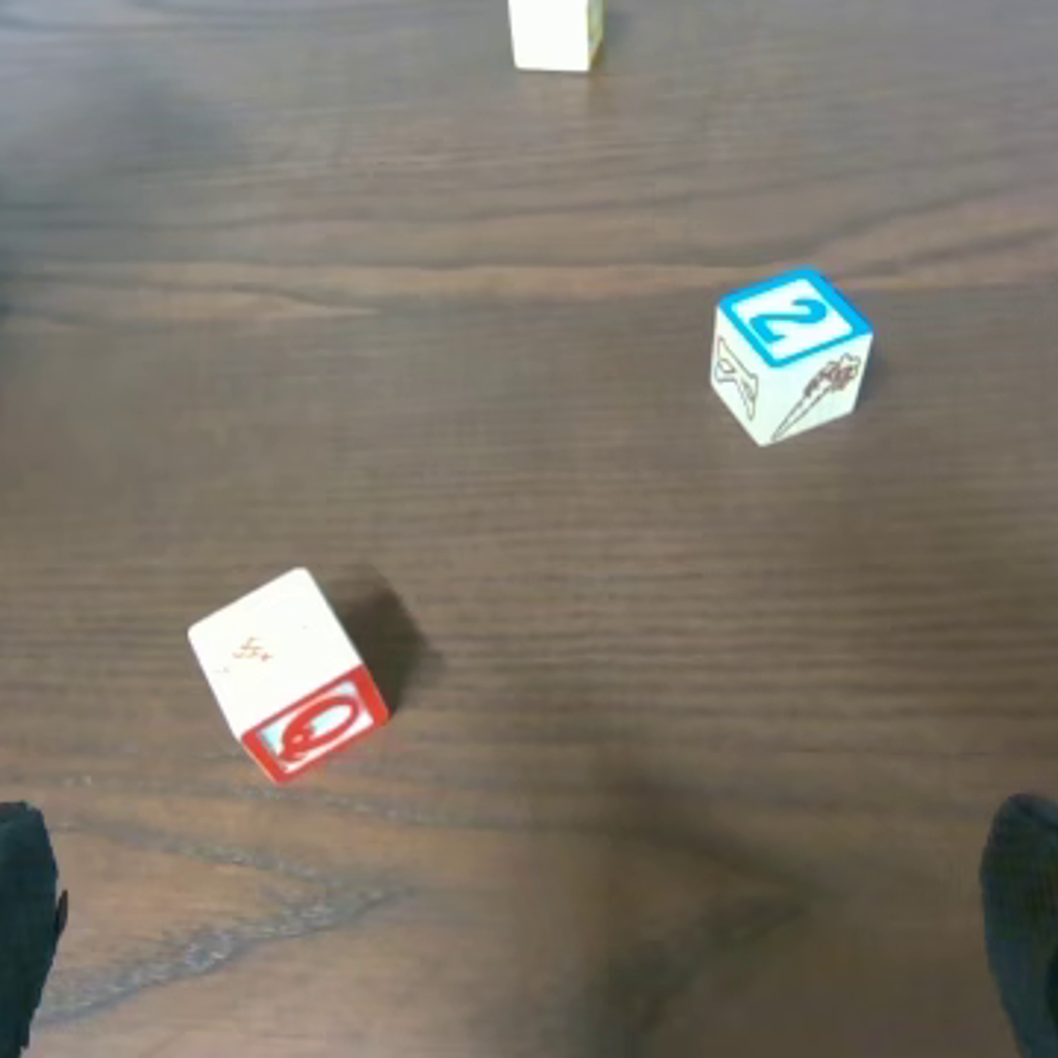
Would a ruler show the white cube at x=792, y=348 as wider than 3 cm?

Yes.

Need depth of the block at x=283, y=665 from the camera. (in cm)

20.6 cm.

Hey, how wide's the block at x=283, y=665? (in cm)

3.0 cm.

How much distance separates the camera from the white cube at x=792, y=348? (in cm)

23.7 cm.

